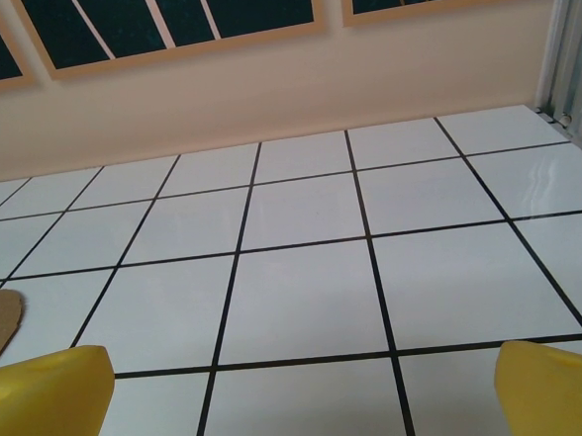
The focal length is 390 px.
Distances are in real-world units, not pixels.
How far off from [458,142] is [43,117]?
0.493 meters

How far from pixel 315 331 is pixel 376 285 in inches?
2.03

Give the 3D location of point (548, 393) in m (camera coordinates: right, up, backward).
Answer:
(0.050, -0.034, -0.074)

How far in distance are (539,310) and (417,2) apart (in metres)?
0.343

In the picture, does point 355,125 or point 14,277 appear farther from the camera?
point 355,125

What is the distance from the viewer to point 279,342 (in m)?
0.226

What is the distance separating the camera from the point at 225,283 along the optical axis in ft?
0.903

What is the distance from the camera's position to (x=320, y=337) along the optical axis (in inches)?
8.81

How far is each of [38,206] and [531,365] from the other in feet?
1.569

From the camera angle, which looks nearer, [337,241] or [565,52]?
[337,241]

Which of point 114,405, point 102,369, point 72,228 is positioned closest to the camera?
point 102,369

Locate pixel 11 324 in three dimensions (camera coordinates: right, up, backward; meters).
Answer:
(-0.200, -0.076, -0.277)

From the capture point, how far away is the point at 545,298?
0.716 feet

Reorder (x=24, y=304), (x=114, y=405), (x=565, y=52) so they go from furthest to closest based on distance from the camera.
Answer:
(x=565, y=52)
(x=24, y=304)
(x=114, y=405)

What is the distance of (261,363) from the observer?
0.710ft

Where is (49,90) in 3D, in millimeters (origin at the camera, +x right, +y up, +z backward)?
(-293, 155, -473)

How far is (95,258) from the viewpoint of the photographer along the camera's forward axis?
32.7cm

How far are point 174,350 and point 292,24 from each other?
0.356 meters

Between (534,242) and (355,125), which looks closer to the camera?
(534,242)

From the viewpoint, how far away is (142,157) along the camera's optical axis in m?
0.514

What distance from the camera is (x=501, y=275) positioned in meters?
0.237

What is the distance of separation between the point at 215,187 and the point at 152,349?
19.1 cm

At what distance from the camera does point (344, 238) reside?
29.2cm
